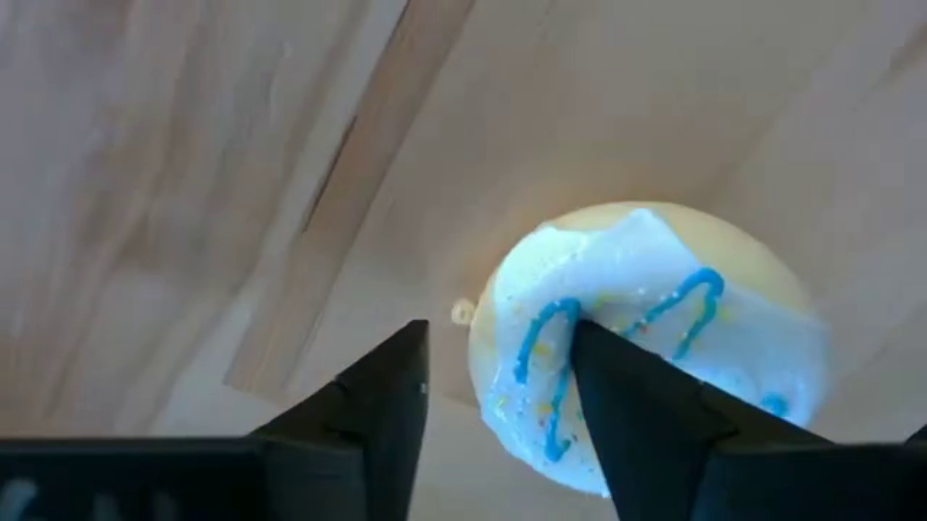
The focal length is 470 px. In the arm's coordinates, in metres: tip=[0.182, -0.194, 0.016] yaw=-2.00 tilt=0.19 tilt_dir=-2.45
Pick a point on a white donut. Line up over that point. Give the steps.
White donut: at (543, 340)
Spot straight below the gripper: (510, 346)
Gap right in the picture ≈ 0.005 m
Gap up in the picture ≈ 0.006 m
Picture right, in the arm's axes = (cos(yaw), sin(yaw)) = (cos(-2.00), sin(-2.00)) = (-0.416, -0.909)
Picture up, in the arm's axes = (-sin(yaw), cos(yaw)) = (0.909, -0.416)
Move = gap right * picture right + gap up * picture up = 0.005 * (-0.416, -0.909) + 0.006 * (0.909, -0.416) = (0.003, -0.007) m
Target = tip + move = (0.182, -0.194) + (0.003, -0.007) = (0.185, -0.201) m
Length of the move = sqrt(0.003^2 + (-0.007)^2) = 0.008 m
Lined up already (within 0.02 m)? 0.008 < 0.02, so yes
